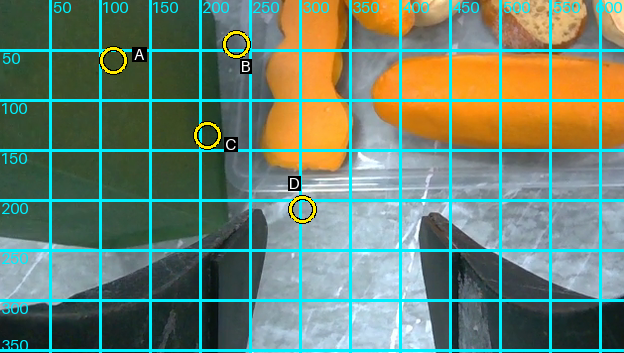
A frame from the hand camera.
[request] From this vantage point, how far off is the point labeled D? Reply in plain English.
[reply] Maybe 0.36m.
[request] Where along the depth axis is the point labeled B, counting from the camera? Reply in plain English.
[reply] It's about 0.41m away.
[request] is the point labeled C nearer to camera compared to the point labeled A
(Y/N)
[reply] N
